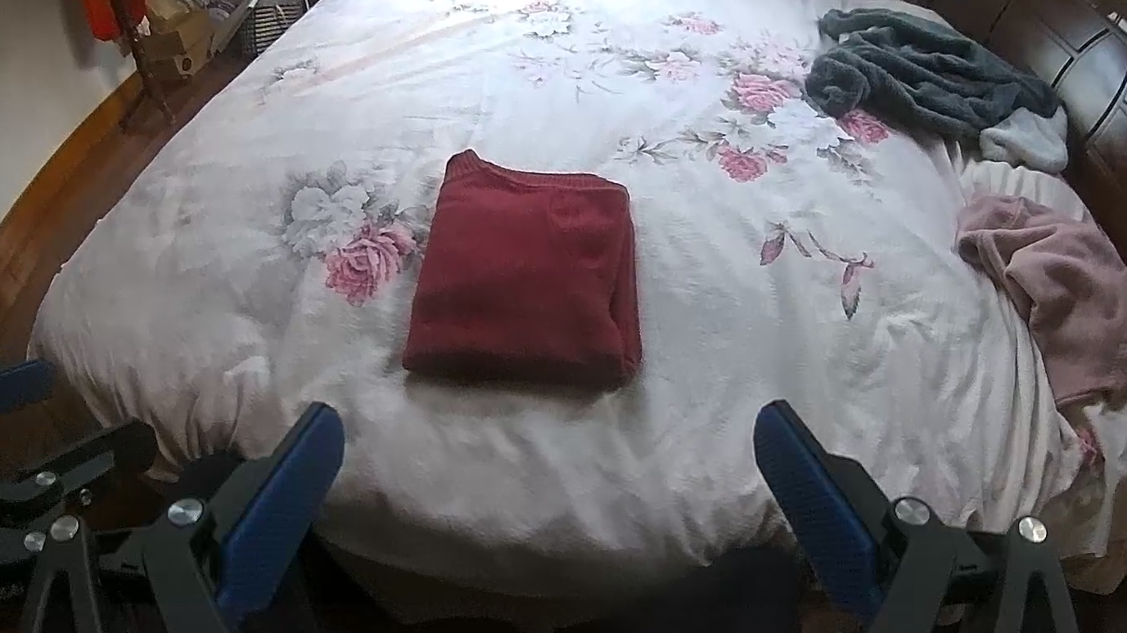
Let's figure out how wide the dark red garment near 527,274 is. Measure in metres.
It's about 0.240 meters across.
Judging from the image, how far is the floral bedsheet near 245,289 from the dark red garment near 527,274, in metres?
Best guess: 0.359 meters.
